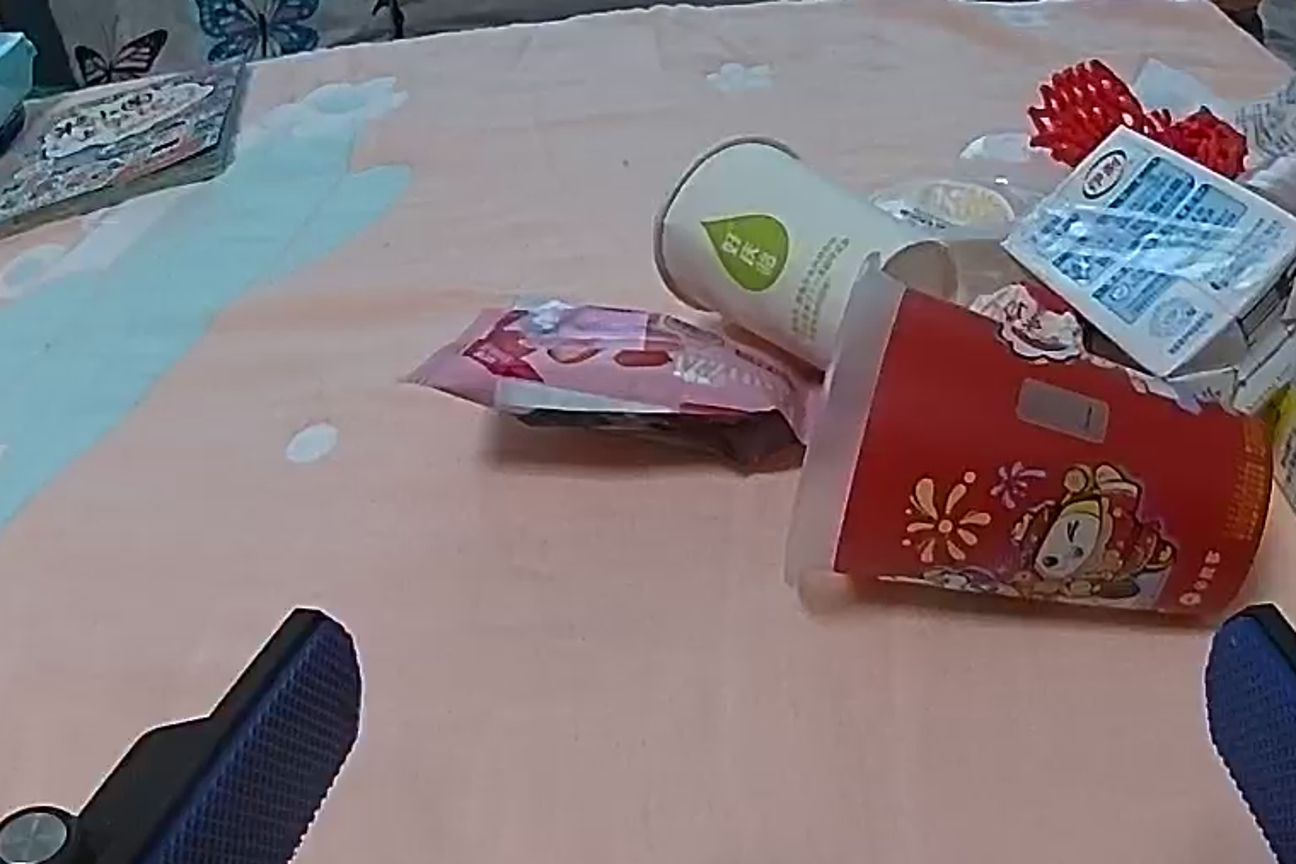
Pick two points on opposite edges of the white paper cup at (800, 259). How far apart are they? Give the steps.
Actual size: about 5.5 cm
Edges: (755, 333), (844, 190)
Size in the image = sqrt((844 - 755)^2 + (333 - 190)^2) = 168 px
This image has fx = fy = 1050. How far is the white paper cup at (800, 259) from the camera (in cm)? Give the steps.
Distance = focal length * actual size / size in the image = 1050 * 5.5 / 168 = 34.4 cm
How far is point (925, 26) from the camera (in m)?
0.66
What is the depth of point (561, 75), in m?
0.63
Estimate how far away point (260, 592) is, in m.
0.29
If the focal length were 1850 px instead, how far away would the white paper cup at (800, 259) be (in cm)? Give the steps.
Distance = focal length * actual size / size in the image = 1850 * 5.5 / 168 = 60.6 cm
